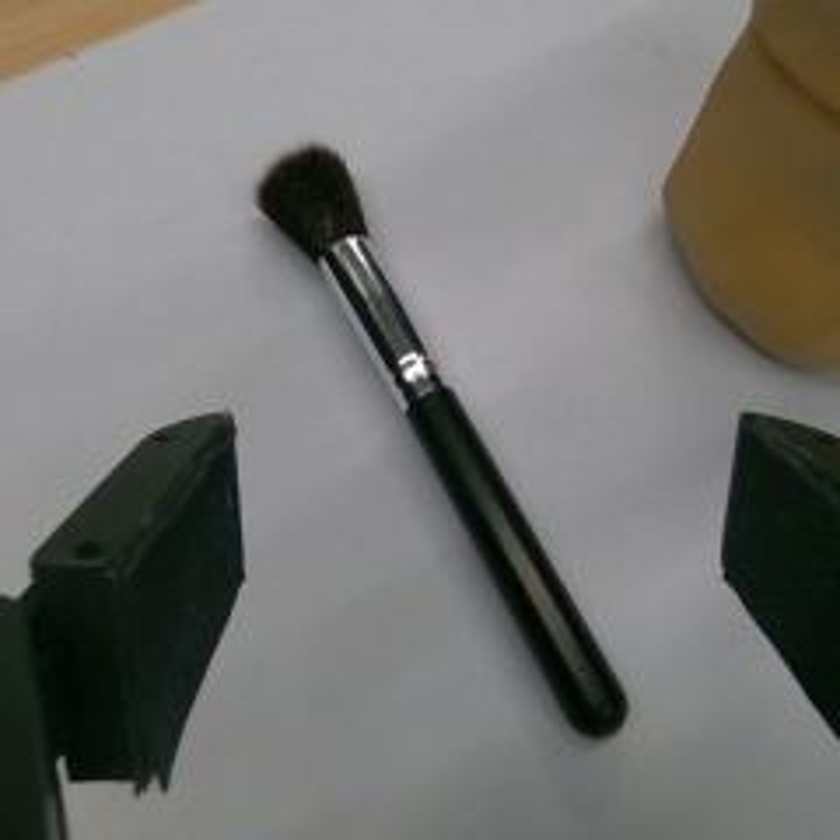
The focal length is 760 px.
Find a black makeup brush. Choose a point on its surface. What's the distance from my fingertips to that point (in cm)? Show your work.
Where the fingertips would meet: pixel (472, 470), depth ≈ 11.4 cm
Black makeup brush: pixel (306, 194), depth ≈ 18.4 cm
Forward = object depth - fingertip depth = 18.4 - 11.4 = 7.0 cm
Right of the fingertips ≈ -3.4 cm
Down from the fingertips ≈ -6.2 cm
Total distance = √(forward² + right² + down²) = √(7.0² + (-3.4)² + (-6.2)²) = 9.9 cm
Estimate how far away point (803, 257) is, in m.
0.143
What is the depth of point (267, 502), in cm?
16.9
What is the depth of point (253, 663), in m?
0.154
